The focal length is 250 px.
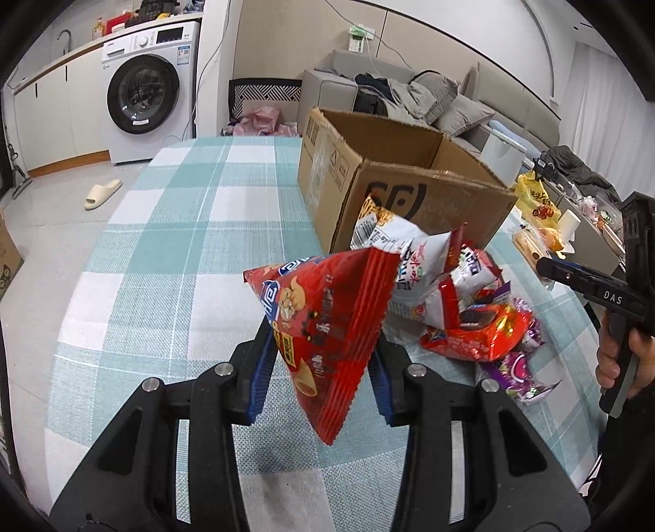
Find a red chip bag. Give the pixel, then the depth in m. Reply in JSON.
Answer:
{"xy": [323, 323], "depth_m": 0.077}

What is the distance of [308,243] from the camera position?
0.276 m

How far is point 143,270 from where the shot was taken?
0.206 m

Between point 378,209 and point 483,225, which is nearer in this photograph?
point 378,209

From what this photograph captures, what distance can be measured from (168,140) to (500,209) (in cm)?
179.6

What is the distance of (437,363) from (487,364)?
4.9cm

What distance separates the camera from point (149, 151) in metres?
1.333

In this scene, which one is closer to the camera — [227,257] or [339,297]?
[339,297]

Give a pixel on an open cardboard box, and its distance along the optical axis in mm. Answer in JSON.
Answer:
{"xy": [409, 180], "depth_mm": 188}

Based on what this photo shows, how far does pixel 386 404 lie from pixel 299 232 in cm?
23.6

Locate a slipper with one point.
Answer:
(102,194)

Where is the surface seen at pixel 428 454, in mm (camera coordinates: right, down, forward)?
(26, 46, 42)

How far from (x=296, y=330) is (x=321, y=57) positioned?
2.286 m

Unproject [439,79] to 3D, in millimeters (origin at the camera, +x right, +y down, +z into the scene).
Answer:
(890, -1320, 1377)

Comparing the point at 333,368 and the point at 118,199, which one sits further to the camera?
the point at 118,199

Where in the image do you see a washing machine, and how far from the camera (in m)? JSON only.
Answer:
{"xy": [151, 98], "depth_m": 1.146}

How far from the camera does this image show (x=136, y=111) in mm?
1133

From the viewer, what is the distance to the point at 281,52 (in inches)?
60.79

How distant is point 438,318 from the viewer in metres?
0.172

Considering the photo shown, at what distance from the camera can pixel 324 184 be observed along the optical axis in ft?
0.799

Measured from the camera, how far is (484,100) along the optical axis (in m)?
1.788
